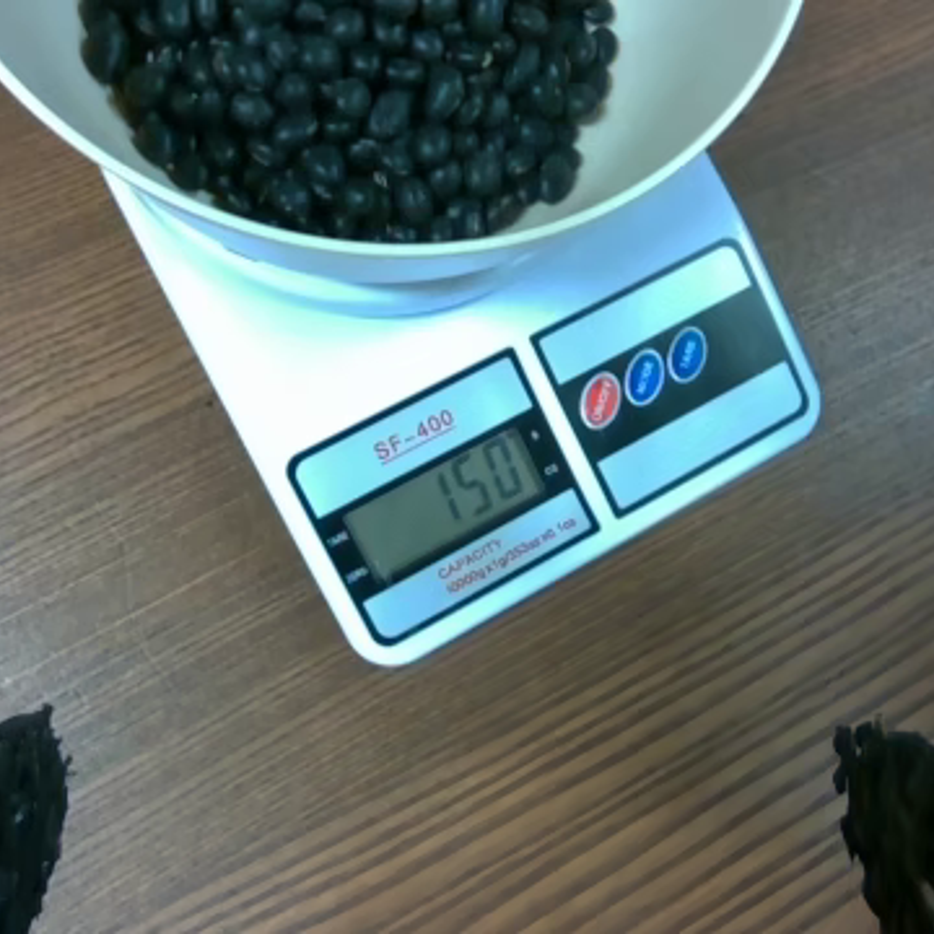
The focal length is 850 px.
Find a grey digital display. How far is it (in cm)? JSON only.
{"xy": [481, 483], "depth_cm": 22.5}
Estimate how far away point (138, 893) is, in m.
0.222
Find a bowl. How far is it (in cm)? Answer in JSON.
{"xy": [699, 42], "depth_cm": 18.5}
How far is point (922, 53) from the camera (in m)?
0.280
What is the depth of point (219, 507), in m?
0.233
